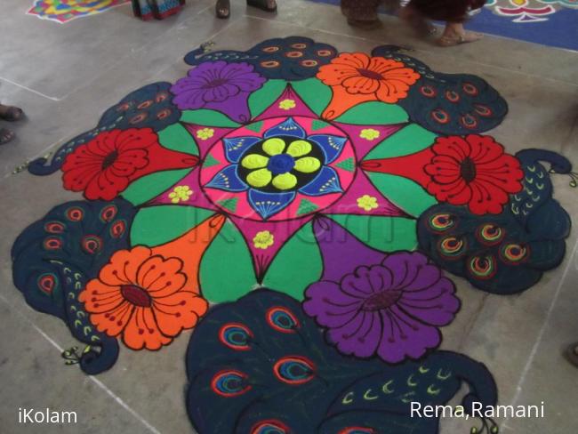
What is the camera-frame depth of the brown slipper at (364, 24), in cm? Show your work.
Edge pixels: (348, 24), (382, 24)
Physical span parallel to the image plane ≈ 20.1 cm
Span in the image = 382 − 348 = 34 px
Focal length ≈ 440 px
Distance from the camera = focal length × physical span ÷ span in the image = 440 × 20.1 ÷ 34 = 260.1 cm
